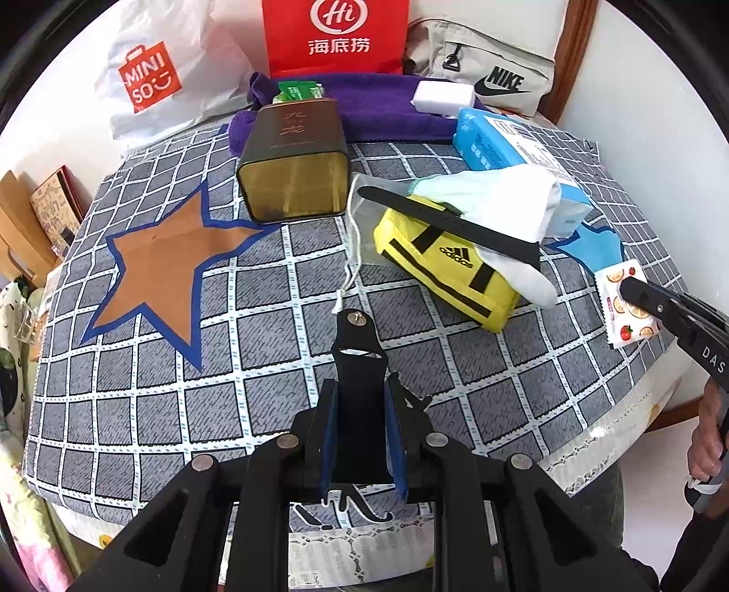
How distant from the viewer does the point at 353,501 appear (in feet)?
0.411

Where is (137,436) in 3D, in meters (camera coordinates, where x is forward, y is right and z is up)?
(0.129, -0.146, -0.079)

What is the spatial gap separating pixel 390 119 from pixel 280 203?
164mm

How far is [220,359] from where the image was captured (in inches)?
6.21

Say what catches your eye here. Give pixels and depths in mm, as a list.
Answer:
- checked cloth (228, 319): 168 mm
- black watch strap (358, 360): 128 mm
- tabletop (228, 364): 156 mm

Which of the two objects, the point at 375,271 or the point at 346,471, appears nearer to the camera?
the point at 346,471

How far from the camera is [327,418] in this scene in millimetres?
93

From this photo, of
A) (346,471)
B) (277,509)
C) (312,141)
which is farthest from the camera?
(312,141)

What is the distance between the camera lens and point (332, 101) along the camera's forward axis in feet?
0.688

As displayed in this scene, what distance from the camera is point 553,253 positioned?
0.211 meters

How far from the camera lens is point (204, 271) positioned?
7.27 inches

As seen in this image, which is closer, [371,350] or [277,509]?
[277,509]

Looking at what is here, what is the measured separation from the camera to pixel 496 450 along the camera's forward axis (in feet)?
0.461

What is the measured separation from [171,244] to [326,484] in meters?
0.227

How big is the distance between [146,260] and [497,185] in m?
0.297

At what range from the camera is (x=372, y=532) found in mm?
121

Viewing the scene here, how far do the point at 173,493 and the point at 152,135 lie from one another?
48.1 centimetres

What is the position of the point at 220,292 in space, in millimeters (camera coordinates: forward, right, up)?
(177, -97, 17)
